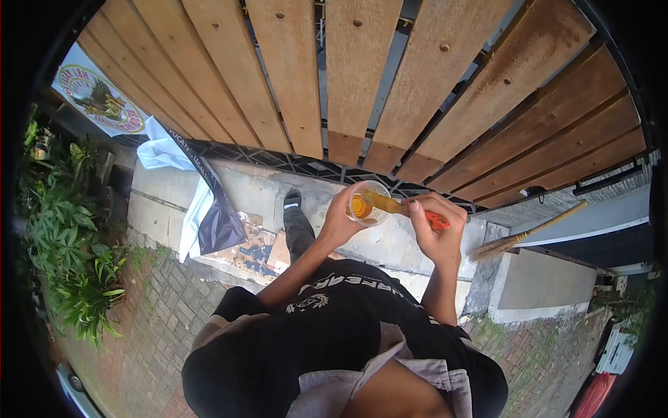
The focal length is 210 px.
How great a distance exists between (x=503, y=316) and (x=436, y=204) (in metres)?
2.132

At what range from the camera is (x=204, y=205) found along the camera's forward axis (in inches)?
53.85

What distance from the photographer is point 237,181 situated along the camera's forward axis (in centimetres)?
140.9

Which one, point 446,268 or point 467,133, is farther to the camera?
point 467,133

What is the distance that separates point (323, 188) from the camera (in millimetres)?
1424

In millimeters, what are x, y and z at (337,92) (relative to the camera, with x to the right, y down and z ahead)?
(-6, -329, 516)

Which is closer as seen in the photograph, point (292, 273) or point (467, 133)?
point (292, 273)

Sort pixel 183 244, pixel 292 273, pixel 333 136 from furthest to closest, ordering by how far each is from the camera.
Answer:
pixel 183 244, pixel 333 136, pixel 292 273

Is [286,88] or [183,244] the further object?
[183,244]

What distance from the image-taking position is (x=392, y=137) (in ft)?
2.243

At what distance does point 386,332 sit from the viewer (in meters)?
0.204

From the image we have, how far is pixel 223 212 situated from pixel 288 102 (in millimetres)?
1083

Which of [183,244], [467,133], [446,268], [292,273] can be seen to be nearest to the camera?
[446,268]

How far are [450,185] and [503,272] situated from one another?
1240 mm

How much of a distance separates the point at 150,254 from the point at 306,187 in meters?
1.674

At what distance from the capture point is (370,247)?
1.420 meters

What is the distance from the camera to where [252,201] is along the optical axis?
141.1 centimetres

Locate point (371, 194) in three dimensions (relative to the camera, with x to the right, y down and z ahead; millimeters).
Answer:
(54, -32, 352)

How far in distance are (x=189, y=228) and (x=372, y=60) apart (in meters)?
1.621

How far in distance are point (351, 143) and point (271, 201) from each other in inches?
31.31

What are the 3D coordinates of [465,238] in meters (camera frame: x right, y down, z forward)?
(0.957, 0.185, 1.411)

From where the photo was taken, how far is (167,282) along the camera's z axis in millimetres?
1387

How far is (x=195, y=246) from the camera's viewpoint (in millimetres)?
1380
